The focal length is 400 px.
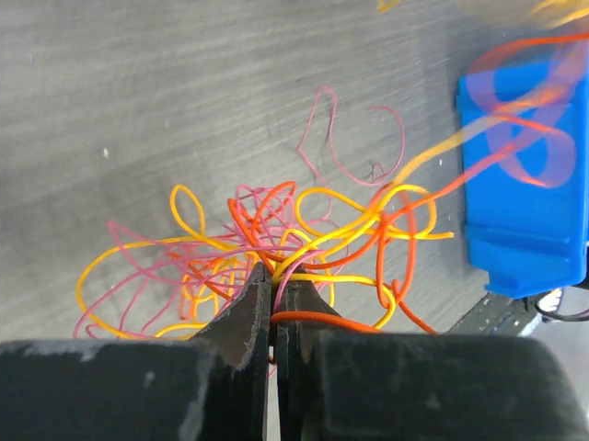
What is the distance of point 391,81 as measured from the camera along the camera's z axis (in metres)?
0.332

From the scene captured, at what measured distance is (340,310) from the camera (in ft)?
1.088

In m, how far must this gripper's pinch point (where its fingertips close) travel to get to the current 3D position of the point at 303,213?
0.144

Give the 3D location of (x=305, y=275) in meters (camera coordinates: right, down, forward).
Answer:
(0.003, 0.017, 0.127)

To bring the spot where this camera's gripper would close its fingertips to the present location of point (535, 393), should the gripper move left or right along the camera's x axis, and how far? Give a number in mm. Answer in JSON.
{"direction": "right", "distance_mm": 25}

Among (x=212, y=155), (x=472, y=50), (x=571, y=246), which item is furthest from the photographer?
(x=472, y=50)

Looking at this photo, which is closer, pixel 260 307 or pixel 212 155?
pixel 260 307

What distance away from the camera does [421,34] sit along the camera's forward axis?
1.141 ft

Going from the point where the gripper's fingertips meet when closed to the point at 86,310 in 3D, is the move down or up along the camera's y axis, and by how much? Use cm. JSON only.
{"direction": "down", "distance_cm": 2.9}

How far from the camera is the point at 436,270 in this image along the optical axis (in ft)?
1.359

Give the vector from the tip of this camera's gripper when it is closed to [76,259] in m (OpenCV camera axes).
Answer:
(-0.106, 0.001, 0.052)

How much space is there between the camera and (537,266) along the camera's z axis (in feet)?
1.269

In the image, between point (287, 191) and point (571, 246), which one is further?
point (571, 246)

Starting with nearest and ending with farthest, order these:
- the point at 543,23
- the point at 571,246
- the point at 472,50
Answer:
the point at 571,246, the point at 472,50, the point at 543,23

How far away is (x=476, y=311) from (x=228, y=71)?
1.338 ft

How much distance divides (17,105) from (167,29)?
0.085m

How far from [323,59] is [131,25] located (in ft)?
0.439

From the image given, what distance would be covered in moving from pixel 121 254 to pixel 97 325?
4.1 centimetres

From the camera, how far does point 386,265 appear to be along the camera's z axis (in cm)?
36.2

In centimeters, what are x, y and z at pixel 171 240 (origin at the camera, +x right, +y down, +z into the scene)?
(-7.0, 1.1, 22.6)

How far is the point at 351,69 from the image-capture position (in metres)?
0.301

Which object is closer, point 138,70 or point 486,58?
point 138,70

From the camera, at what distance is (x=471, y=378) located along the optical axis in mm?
32

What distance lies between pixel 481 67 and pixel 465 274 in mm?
224

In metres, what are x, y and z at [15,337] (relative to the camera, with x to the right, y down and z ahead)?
(-0.136, 0.057, 0.189)

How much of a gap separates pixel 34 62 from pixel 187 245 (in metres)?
0.119

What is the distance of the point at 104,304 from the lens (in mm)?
213
